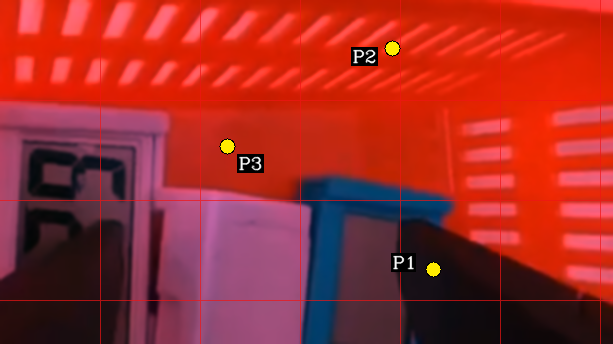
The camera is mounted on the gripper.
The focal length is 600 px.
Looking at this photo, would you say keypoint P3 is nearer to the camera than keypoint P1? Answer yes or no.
No
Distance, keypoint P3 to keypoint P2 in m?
0.047 meters
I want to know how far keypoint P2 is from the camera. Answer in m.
0.113 meters
